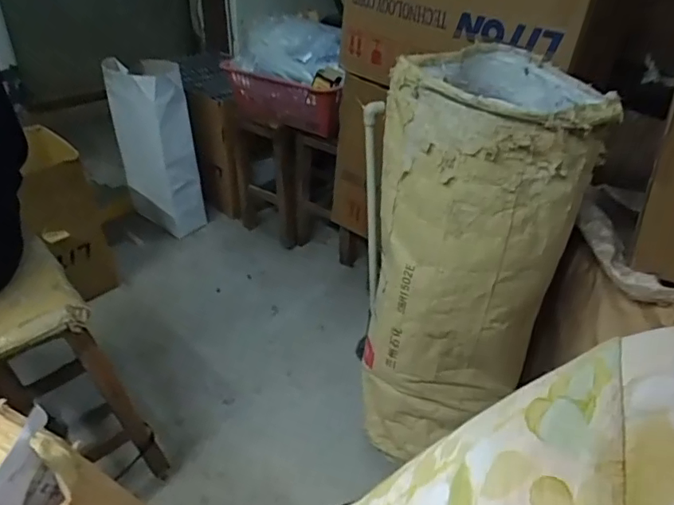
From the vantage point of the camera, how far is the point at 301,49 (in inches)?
66.29

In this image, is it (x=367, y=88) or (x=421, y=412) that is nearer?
(x=421, y=412)

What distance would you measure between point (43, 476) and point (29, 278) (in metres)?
0.686

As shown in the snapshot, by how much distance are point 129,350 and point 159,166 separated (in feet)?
2.208

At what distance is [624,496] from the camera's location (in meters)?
0.185

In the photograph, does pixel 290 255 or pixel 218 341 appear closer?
pixel 218 341

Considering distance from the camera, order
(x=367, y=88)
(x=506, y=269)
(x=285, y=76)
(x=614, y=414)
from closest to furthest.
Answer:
(x=614, y=414)
(x=506, y=269)
(x=367, y=88)
(x=285, y=76)

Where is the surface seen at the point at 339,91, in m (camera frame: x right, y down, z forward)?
(0.008, -0.456, 1.528)

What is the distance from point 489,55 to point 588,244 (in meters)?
0.462

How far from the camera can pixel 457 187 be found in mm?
944

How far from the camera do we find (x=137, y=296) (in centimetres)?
188.8

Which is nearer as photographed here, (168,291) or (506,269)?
(506,269)

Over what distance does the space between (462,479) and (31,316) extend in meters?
0.873

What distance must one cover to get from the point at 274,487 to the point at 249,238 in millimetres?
1078

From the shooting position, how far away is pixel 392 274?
108.9 centimetres

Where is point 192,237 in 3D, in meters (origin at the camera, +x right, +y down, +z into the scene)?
(-0.574, -0.059, 2.146)

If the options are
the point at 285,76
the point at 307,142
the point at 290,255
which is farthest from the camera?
the point at 290,255

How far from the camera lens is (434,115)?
0.943 m

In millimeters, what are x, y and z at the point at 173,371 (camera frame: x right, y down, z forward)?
(-467, 340, 1540)

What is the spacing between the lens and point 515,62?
1.169m

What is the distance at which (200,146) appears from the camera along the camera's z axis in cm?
198.2

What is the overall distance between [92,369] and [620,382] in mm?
1034

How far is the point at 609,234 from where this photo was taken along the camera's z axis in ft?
3.695
